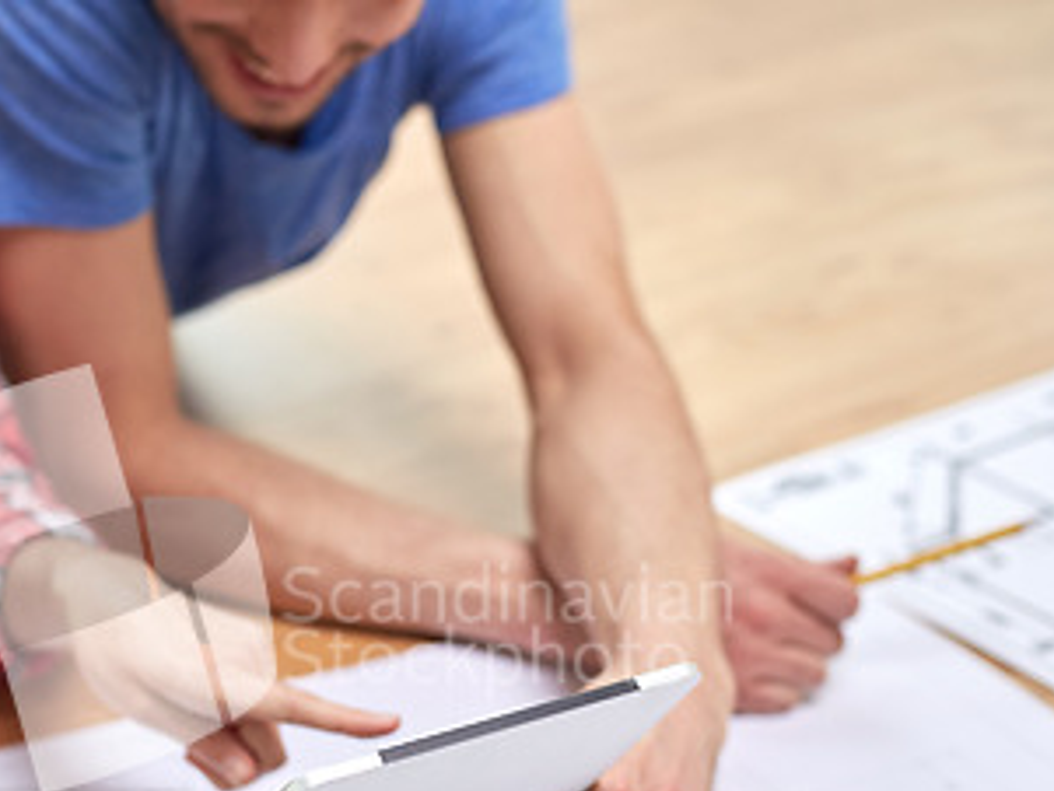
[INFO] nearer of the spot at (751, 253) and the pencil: pencil
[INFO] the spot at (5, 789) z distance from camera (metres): 1.6
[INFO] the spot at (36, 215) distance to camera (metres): 1.7
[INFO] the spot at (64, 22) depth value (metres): 1.7
